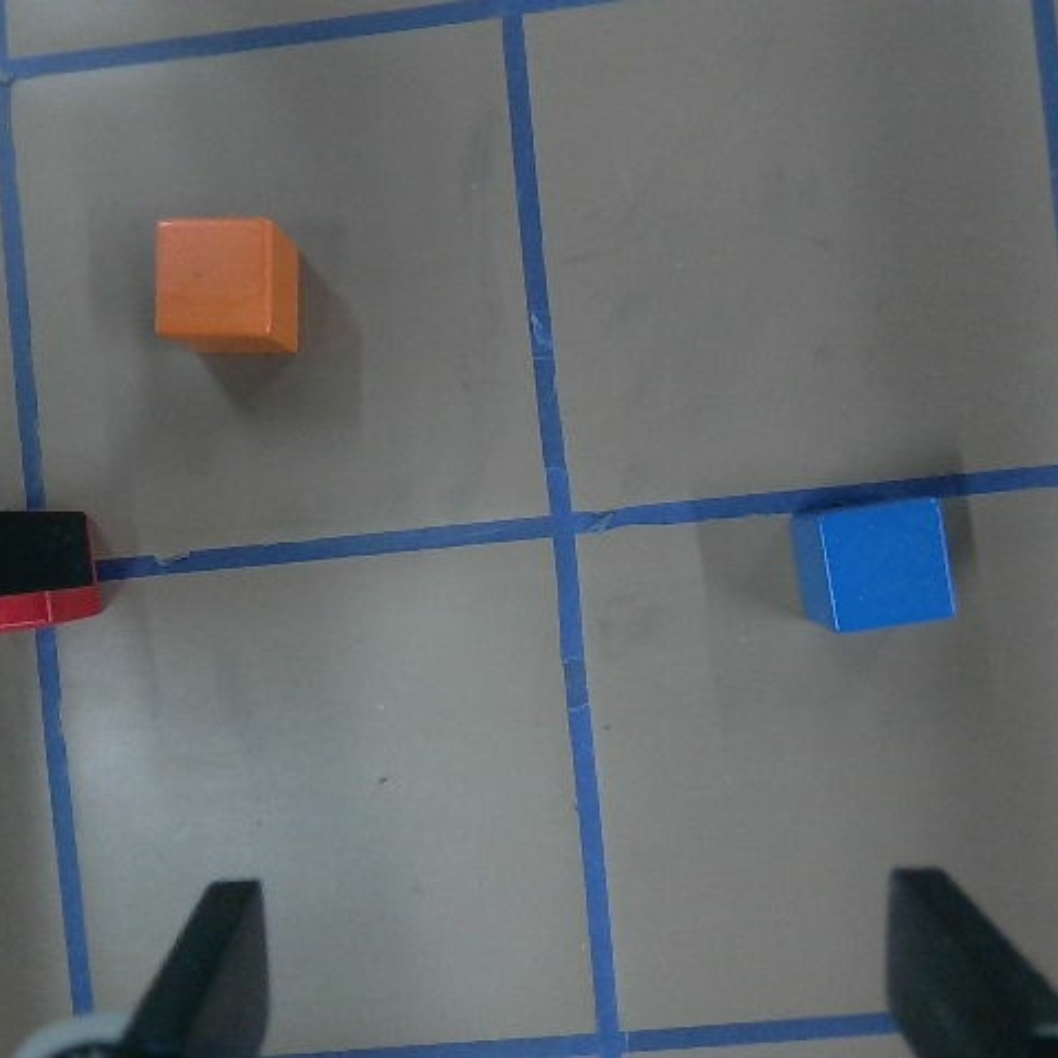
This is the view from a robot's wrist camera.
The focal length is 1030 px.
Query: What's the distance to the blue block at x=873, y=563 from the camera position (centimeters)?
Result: 41.4
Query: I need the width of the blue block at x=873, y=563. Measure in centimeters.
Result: 6.1
